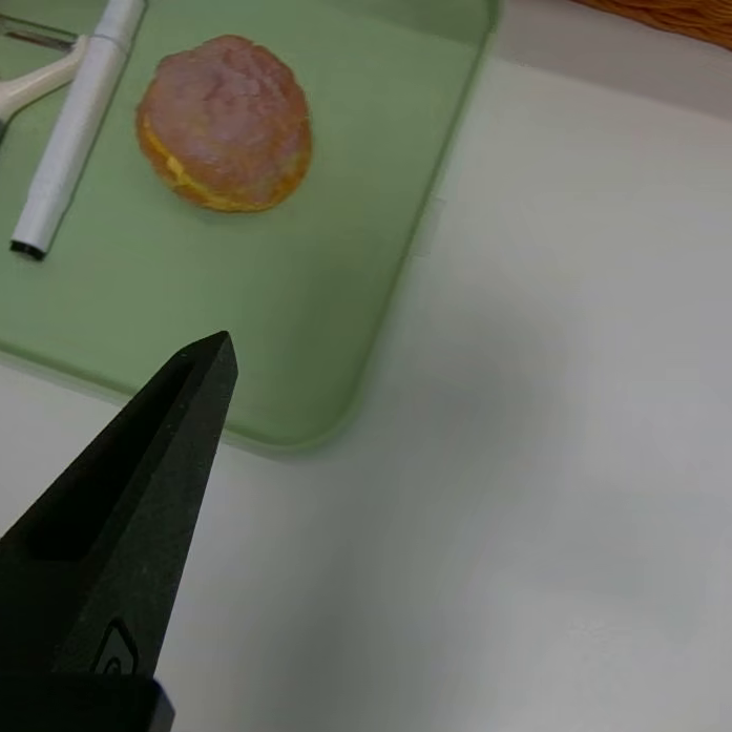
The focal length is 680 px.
Do you know how wide the bun is? No need to be exact. Don't use digits. -> Seventy-four millimetres
